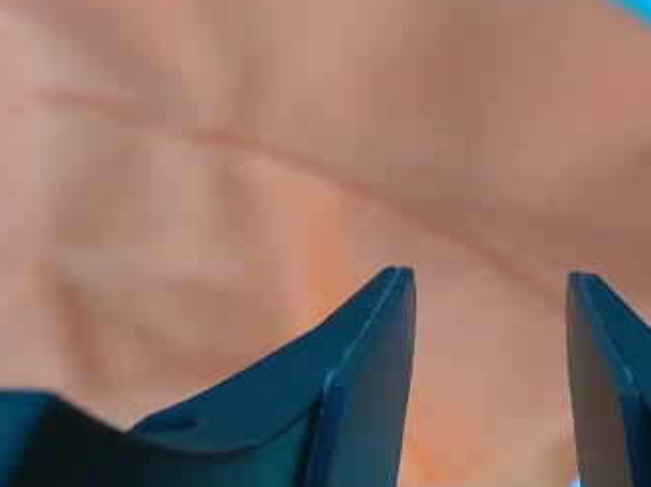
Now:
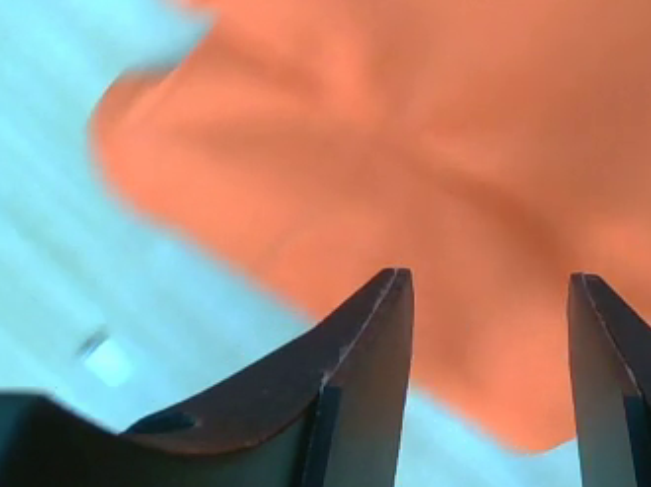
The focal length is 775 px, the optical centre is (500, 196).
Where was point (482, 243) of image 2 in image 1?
out of view
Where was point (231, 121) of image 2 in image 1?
out of view
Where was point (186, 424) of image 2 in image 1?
on the gripper
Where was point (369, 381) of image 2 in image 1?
on the gripper
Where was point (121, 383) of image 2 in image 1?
out of view
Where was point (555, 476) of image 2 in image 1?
out of view
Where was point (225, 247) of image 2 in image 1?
out of view
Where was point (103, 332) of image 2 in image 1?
out of view
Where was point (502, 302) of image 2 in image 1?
out of view
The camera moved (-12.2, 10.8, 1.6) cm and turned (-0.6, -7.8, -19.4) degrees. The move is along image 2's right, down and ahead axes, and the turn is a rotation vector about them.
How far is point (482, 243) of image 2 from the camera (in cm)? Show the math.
Match in image 1: out of view, so can't triangulate
Depth by eye ~ 25.0 cm
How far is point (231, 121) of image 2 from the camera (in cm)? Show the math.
Match in image 1: out of view, so can't triangulate
Depth by eye ~ 24.8 cm
